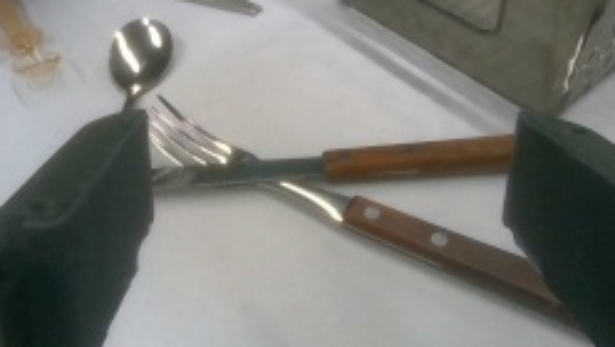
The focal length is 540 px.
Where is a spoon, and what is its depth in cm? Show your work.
Position in the image: (142, 45)
Edge pixels: (114, 78), (165, 27)
Size in pixels = √((165 − 114)² + (78 − 27)²) = 72 px
Actual size ≈ 4.1 cm
Depth = focal length × actual size ÷ size in pixels = 540 × 4.1 ÷ 72 = 30.8 cm
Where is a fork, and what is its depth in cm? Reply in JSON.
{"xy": [467, 259], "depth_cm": 19.1}
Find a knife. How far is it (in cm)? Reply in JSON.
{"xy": [467, 154], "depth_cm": 22.5}
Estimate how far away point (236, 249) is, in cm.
21.5
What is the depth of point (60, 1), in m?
0.369
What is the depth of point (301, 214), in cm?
22.4
